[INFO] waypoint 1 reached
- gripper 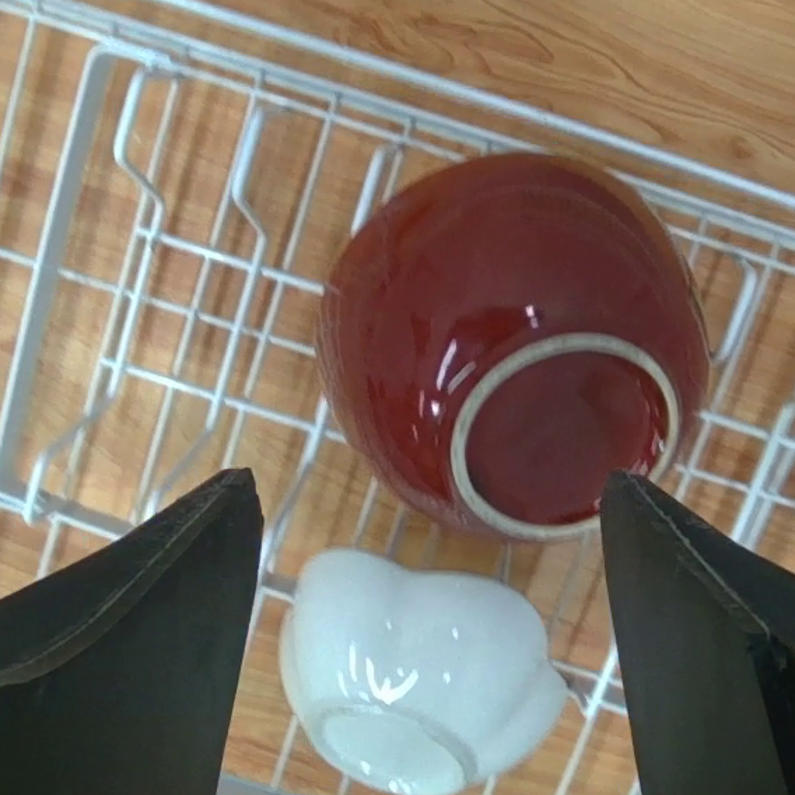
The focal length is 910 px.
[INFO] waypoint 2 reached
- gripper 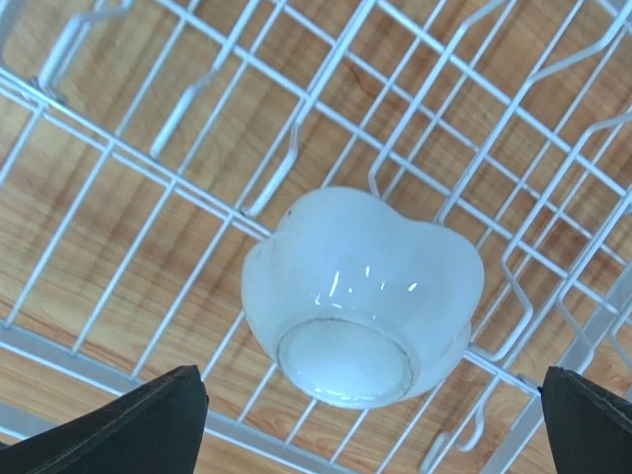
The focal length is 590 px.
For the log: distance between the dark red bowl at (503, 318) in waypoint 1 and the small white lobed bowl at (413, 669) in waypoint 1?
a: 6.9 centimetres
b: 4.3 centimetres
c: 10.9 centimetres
c: 10.9 centimetres
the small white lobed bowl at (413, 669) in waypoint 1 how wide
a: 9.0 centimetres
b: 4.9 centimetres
a: 9.0 centimetres
